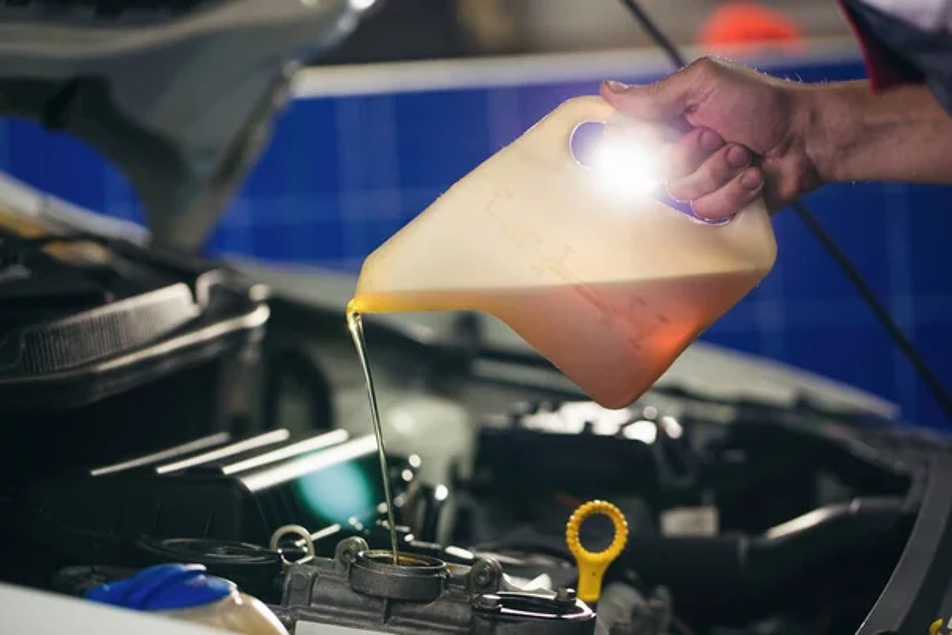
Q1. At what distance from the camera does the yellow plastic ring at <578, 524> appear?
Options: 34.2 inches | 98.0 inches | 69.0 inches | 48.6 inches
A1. 48.6 inches

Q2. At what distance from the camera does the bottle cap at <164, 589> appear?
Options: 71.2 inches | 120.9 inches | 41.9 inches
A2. 41.9 inches

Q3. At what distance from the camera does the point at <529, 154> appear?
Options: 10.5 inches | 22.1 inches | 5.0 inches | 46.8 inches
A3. 46.8 inches

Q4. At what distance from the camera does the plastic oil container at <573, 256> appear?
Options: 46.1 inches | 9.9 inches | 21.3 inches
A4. 46.1 inches

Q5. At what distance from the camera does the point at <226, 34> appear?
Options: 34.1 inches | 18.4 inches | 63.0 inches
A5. 63.0 inches

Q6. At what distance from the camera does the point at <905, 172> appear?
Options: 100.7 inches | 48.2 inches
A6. 48.2 inches

